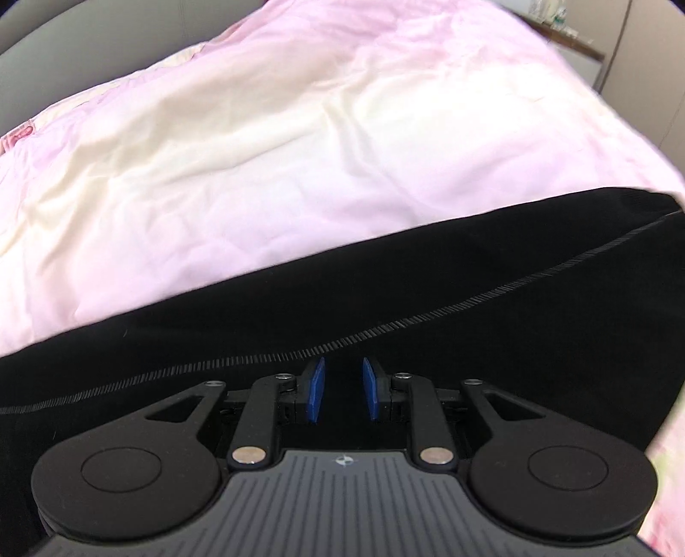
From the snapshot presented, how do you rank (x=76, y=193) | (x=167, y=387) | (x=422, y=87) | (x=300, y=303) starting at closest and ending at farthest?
(x=167, y=387), (x=300, y=303), (x=76, y=193), (x=422, y=87)

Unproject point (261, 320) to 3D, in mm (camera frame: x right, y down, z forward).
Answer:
(-44, 18, 168)

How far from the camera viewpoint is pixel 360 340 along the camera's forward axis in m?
0.17

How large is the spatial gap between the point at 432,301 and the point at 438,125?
233 mm

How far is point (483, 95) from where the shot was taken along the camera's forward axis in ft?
1.15

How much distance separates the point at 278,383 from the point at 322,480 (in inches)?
1.93

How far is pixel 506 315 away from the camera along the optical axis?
0.18m

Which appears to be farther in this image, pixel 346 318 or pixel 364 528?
pixel 346 318

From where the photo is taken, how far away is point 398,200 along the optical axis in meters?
0.24

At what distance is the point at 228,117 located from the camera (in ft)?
0.94

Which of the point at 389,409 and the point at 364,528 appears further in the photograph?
the point at 389,409

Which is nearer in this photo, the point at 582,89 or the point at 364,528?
the point at 364,528

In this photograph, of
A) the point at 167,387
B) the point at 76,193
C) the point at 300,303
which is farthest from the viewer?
the point at 76,193

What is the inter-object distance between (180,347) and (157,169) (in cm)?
18.9

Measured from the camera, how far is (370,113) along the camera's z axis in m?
0.32

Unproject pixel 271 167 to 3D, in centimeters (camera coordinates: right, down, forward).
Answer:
(-6.2, -10.3, 25.9)

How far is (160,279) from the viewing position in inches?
7.57

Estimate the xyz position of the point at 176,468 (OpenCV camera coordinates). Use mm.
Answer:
(-34, 37, 52)

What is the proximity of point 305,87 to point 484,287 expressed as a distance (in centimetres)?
30.1

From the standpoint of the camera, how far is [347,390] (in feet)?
0.50

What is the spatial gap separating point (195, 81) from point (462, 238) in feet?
1.01

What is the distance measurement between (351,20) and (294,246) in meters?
0.41

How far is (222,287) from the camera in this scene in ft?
0.58
